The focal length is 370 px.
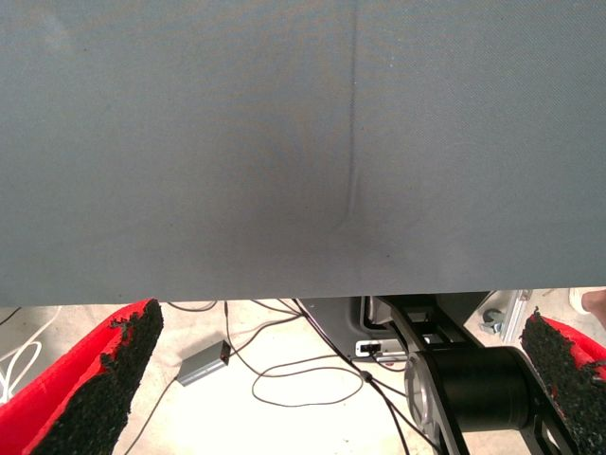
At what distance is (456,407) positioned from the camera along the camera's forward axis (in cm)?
52.3

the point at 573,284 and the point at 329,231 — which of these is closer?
the point at 329,231

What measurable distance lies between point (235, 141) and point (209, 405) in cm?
162.1

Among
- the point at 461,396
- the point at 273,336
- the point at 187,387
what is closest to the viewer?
the point at 461,396

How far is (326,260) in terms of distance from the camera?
0.913 ft

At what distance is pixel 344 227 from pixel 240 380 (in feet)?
4.726

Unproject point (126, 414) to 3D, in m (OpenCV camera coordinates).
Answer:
(-0.039, 0.039, 0.079)

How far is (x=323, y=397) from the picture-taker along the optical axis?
1590 millimetres

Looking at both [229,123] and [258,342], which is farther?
[258,342]

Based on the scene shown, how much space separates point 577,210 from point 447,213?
0.099 m

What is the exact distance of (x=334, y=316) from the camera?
3.138ft

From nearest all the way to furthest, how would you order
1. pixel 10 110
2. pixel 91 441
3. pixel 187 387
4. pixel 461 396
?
pixel 91 441
pixel 10 110
pixel 461 396
pixel 187 387

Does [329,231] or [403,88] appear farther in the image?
[329,231]

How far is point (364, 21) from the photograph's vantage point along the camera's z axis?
8.29 inches

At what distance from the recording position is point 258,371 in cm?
151.6

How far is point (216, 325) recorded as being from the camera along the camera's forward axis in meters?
1.439

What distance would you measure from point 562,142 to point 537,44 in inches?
2.72

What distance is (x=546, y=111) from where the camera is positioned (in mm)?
239

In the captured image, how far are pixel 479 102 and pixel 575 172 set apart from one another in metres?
0.093

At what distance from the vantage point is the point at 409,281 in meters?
0.291

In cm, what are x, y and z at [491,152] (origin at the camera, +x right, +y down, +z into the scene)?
(12.4, -5.5, 24.9)

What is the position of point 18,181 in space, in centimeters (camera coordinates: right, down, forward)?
(-19.1, -3.4, 24.0)

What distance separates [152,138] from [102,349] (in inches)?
7.37
